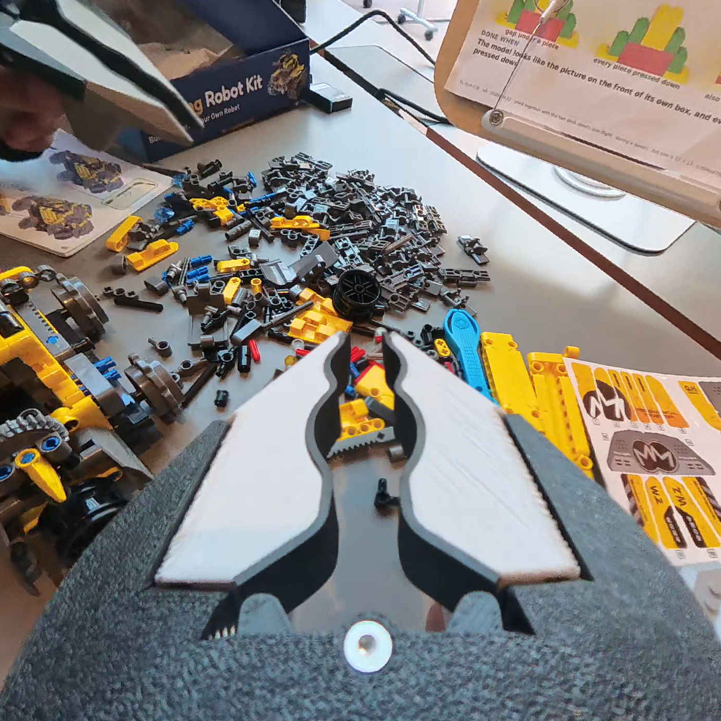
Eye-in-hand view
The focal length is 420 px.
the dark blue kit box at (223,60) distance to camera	16.5 in.
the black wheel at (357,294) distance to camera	11.1 in.
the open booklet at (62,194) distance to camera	13.9 in.
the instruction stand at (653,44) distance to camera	12.6 in.
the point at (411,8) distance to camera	138.6 in.
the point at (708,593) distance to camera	6.7 in.
